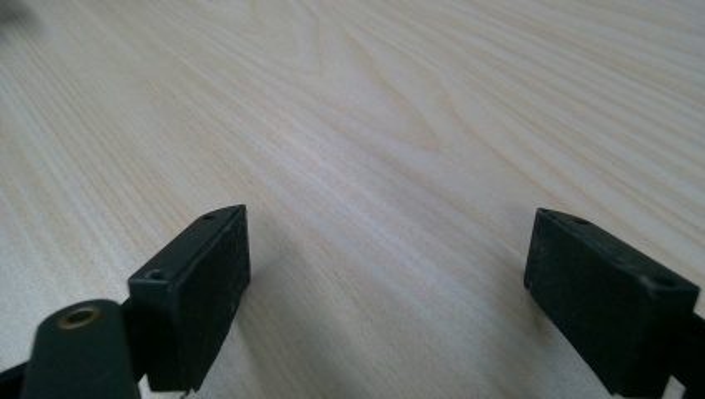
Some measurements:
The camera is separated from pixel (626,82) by 14.3 cm.
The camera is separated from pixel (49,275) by 10.4 cm.
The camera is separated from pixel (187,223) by 11.2 cm.
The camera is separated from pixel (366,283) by 10.5 cm.
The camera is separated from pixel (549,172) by 12.3 cm.
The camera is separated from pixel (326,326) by 9.9 cm.
